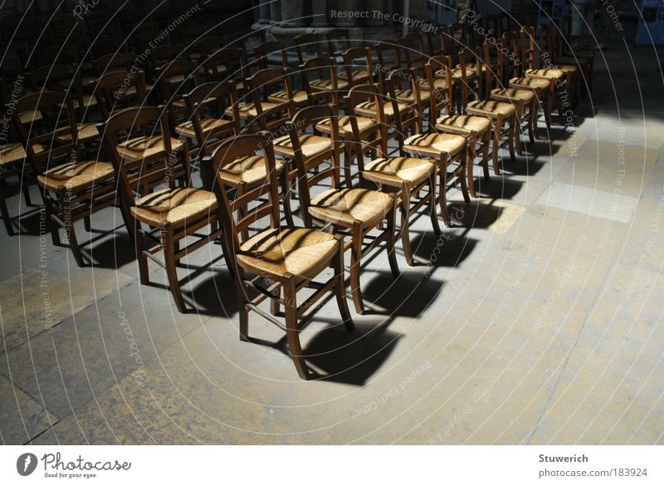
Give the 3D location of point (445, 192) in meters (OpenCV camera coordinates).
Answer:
(0.79, -0.35, 4.02)

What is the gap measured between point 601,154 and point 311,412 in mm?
4162

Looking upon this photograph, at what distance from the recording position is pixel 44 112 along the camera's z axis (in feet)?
14.3

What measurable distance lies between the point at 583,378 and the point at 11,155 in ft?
12.9

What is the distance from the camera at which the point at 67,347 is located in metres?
2.88

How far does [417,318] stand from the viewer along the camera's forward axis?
10.0 ft

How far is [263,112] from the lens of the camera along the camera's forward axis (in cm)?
438

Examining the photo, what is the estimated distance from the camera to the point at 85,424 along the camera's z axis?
242cm

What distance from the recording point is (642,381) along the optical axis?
2.60 m

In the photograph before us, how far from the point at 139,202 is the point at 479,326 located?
202 cm

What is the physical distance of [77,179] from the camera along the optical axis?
365 cm

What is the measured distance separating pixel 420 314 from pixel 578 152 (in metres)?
3.21

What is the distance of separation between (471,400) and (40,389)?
1.93 meters

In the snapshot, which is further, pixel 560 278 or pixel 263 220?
pixel 263 220

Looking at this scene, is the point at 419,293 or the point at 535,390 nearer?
the point at 535,390

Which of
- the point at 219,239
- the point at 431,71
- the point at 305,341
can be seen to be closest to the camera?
the point at 305,341

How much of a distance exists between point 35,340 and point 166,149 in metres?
1.35

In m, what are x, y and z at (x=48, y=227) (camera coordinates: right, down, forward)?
(-2.04, -0.11, 4.14)

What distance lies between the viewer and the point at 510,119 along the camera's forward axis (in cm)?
523

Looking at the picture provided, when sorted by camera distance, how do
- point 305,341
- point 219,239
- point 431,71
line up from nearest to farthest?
point 305,341 → point 219,239 → point 431,71

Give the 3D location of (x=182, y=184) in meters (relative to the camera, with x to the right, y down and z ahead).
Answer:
(-1.26, -0.49, 4.84)

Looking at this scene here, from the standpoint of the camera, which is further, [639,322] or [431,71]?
[431,71]

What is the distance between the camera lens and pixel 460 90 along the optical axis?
6809 millimetres
